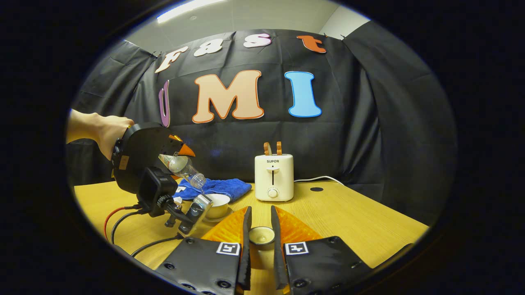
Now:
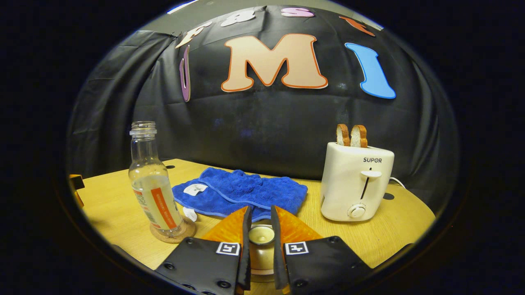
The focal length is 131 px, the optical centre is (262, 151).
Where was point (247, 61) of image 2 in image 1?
[209, 99]
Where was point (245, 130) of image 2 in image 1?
[209, 150]
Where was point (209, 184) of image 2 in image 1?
[187, 186]
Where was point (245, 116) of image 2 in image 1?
[208, 140]
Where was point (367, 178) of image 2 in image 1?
[272, 171]
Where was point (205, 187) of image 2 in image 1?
[184, 187]
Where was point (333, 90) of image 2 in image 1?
[268, 117]
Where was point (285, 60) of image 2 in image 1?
[235, 97]
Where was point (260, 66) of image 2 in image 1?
[218, 103]
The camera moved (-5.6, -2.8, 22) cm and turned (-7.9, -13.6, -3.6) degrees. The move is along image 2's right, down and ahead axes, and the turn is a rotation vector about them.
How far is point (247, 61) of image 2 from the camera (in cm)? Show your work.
Match in image 1: (209, 99)
Lens distortion: too large to triangulate
Depth ≈ 39.0 cm
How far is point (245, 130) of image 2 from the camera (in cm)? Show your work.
Match in image 1: (209, 150)
Lens distortion: small
Corrected for the turn = (209, 150) rotated by (7.9, 13.6, 3.6) degrees = (243, 130)
Shift in x = 243 − 245 = -2 px, too small to triangulate
Depth ≈ 48.3 cm
